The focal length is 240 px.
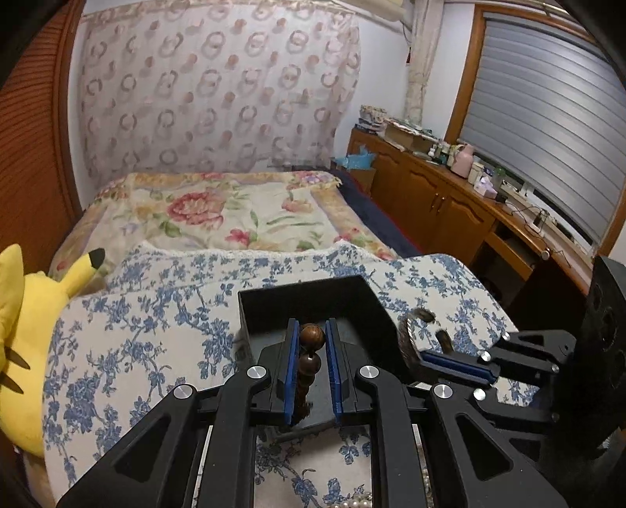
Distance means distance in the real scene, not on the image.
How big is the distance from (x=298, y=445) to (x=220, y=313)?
158 mm

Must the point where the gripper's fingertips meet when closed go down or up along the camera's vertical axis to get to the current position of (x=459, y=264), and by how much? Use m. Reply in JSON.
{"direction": "up", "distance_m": 0.038}

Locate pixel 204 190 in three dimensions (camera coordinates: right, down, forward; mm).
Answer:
(-512, -356, 1019)

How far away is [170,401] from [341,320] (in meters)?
0.224

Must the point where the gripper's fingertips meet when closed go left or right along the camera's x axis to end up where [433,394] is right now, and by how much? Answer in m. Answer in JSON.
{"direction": "right", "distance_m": 0.039}

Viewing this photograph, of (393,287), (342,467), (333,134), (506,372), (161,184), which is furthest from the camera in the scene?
(333,134)

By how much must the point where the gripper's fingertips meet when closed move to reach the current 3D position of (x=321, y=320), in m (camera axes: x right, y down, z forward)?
(0.009, 0.026, 0.132)

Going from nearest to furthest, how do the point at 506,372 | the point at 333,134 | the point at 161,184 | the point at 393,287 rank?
the point at 506,372 < the point at 393,287 < the point at 161,184 < the point at 333,134

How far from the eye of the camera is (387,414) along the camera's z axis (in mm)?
57

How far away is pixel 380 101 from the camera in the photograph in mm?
1822

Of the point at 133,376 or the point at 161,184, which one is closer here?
the point at 133,376

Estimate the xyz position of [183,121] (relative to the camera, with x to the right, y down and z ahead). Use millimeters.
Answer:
(-966, -1081, 1371)

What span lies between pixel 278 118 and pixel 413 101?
3.797ft

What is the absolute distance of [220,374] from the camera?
0.196 metres

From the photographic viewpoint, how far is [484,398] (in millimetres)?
96

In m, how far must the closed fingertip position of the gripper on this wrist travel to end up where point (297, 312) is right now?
0.119

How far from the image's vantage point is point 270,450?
0.153 metres

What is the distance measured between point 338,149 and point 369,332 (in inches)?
85.51

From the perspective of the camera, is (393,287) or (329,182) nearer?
(393,287)

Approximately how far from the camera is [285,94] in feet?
5.047

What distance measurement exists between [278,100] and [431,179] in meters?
1.289

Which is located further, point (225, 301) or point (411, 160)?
point (411, 160)

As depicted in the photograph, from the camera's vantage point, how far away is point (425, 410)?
0.062 metres

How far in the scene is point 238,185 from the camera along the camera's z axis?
43.35 inches

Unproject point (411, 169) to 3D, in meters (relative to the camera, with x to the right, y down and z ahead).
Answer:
(0.680, -0.673, 1.475)

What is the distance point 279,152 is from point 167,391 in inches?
79.77

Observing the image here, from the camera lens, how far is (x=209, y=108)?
1.393m
